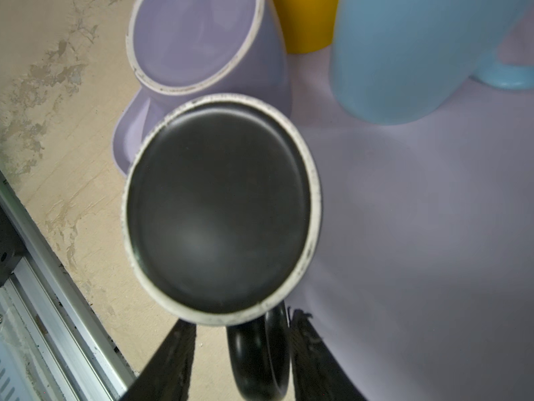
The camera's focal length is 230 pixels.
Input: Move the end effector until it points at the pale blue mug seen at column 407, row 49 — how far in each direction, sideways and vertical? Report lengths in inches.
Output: Right: 2.8 in, up: 3.8 in.
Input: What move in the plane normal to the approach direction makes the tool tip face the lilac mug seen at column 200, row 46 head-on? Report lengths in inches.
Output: Left: 0.7 in, up: 3.9 in.
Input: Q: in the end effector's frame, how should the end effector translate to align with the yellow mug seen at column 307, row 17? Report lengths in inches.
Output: Right: 1.7 in, up: 4.7 in.
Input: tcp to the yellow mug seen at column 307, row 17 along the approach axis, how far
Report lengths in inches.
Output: 4.5 in.
